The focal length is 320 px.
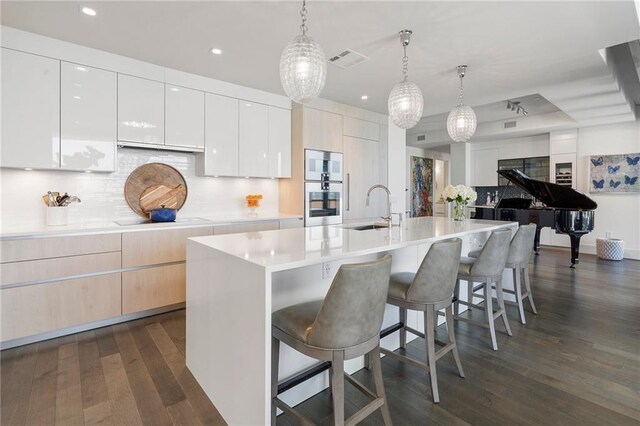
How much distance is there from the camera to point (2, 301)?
8.14 ft

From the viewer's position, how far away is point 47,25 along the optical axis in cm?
268

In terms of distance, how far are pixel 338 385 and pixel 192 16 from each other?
281 cm

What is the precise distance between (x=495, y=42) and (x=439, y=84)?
1154mm

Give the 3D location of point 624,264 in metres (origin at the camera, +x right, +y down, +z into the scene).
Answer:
(5.26, 0.89, 5.55)

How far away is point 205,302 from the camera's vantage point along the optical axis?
193 cm

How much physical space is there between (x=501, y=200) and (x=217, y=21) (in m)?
5.73

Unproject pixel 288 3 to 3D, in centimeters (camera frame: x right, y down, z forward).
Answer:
(-23, -155, 238)

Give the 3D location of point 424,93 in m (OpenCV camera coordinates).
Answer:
(1.46, -1.67, 4.48)

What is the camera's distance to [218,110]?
13.0 ft

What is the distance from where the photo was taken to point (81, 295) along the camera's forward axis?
9.26 ft

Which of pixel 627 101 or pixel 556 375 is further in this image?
pixel 627 101

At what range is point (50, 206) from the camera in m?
2.96

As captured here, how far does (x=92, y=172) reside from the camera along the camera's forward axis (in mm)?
3354

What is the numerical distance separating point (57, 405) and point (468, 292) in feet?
11.0

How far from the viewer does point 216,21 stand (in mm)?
2625

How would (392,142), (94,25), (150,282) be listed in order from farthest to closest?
1. (392,142)
2. (150,282)
3. (94,25)

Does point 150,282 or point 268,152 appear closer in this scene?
point 150,282

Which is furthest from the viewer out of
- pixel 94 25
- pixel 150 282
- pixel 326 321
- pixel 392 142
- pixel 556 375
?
pixel 392 142

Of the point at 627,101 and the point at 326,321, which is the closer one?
the point at 326,321

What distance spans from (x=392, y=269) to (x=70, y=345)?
2696mm

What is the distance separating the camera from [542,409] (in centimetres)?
186

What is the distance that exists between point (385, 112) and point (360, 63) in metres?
2.18
